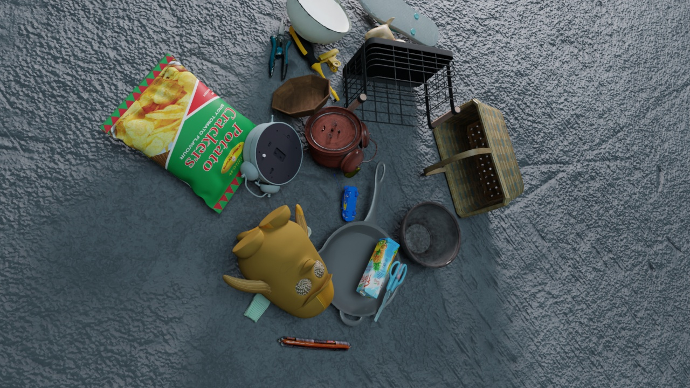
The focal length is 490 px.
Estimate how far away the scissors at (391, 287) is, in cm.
101.9
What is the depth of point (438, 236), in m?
1.051
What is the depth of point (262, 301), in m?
0.969
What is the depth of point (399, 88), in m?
1.022
